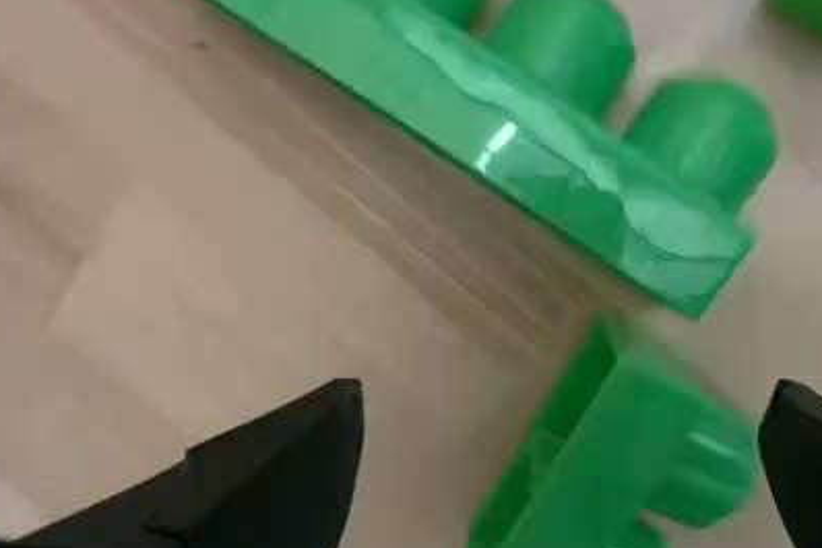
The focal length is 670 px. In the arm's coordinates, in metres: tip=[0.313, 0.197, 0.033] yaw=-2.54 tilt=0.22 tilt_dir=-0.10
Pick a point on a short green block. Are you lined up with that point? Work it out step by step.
Short green block: at (616, 482)
Where the gripper would land: (577, 363)
Error right in the picture: about 0.008 m
Error up in the picture: about -0.013 m
Picture right, in the arm's axes = (cos(yaw), sin(yaw)) = (cos(-2.54), sin(-2.54)) = (-0.824, -0.566)
Picture up, in the arm's axes = (-sin(yaw), cos(yaw)) = (0.566, -0.824)
Move = error right * picture right + error up * picture up = 0.008 * (-0.824, -0.566) + (-0.013) * (0.566, -0.824) = (-0.014, 0.006) m
New position = tip + move = (0.313, 0.197) + (-0.014, 0.006) = (0.299, 0.203) m
Distance to move = sqrt((-0.014)^2 + 0.006^2) = 0.015 m
Lined up (within 0.02 m)? 0.015 < 0.02, so yes
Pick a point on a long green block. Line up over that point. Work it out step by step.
Long green block: at (502, 87)
Where the gripper would land: (577, 363)
Error right in the picture: about -0.012 m
Error up in the picture: about 0.050 m
Picture right, in the arm's axes = (cos(yaw), sin(yaw)) = (cos(-2.54), sin(-2.54)) = (-0.824, -0.566)
Picture up, in the arm's axes = (-sin(yaw), cos(yaw)) = (0.566, -0.824)
Move = error right * picture right + error up * picture up = -0.012 * (-0.824, -0.566) + 0.050 * (0.566, -0.824) = (0.038, -0.034) m
New position = tip + move = (0.313, 0.197) + (0.038, -0.034) = (0.351, 0.163) m
Distance to move = sqrt(0.038^2 + (-0.034)^2) = 0.051 m
Already lined up (within 0.02 m)? 0.051 >= 0.02, so no
